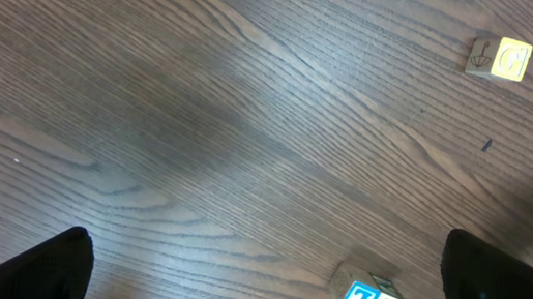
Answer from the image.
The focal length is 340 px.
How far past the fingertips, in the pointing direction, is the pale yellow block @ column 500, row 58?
194 millimetres
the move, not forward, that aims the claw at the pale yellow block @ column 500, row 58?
right by 190 millimetres, then up by 5 millimetres
